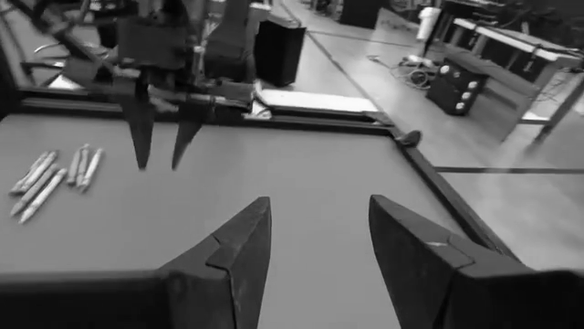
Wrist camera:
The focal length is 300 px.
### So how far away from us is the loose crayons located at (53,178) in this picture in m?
Depth: 0.39 m.

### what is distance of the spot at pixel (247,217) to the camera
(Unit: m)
Roughly 0.09 m from the viewpoint.

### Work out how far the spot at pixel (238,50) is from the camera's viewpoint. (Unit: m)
0.45 m, roughly.

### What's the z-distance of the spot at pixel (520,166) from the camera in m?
Its depth is about 2.52 m.

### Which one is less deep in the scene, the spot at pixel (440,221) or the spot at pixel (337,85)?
Looks like the spot at pixel (440,221).

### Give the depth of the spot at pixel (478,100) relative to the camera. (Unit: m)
Roughly 3.30 m.

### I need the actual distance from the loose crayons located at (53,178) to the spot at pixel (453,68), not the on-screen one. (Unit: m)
That's roughly 3.55 m.

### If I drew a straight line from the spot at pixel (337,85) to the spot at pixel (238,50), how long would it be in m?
Somewhere around 2.83 m.

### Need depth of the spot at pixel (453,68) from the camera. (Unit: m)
The depth is 3.12 m.

